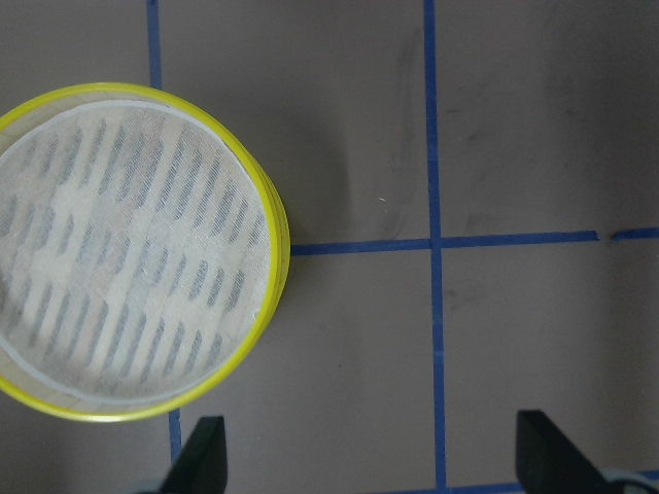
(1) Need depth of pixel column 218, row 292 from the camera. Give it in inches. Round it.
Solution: The depth is 13 in.
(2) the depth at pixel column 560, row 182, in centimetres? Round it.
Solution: I'd estimate 44 cm.
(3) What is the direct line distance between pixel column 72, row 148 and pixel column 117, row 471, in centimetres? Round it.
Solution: roughly 29 cm
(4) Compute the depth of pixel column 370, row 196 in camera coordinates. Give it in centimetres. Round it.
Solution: 43 cm.
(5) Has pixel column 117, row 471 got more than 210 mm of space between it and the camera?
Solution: yep
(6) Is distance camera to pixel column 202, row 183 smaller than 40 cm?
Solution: yep
